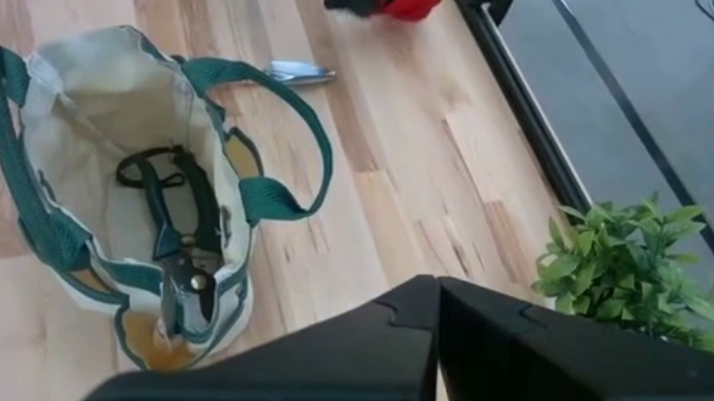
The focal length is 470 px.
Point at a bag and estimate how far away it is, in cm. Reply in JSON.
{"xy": [112, 101], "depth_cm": 32.7}
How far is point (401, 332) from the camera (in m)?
0.061
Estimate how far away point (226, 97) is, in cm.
47.5
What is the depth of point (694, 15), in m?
2.674
